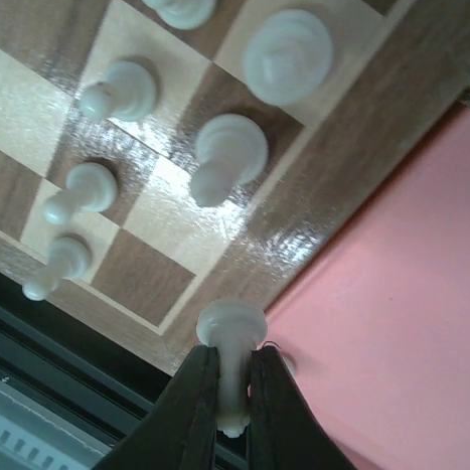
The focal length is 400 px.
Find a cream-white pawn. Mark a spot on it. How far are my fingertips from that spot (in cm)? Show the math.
Where the fingertips would meet: pixel (236, 367), depth ≈ 9.5 cm
Cream-white pawn: pixel (68, 256), depth ≈ 13.5 cm
Forward = object depth - fingertip depth = 13.5 - 9.5 = 4.0 cm
Right of the fingertips ≈ -5.7 cm
Down from the fingertips ≈ -2.4 cm
Straight-line distance = sqrt(forward^2 + right^2 + down^2) = sqrt(4.0^2 + (-5.7)^2 + (-2.4)^2) = 7.4 cm
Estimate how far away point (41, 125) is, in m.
0.121
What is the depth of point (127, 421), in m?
0.224
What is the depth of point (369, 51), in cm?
9.5
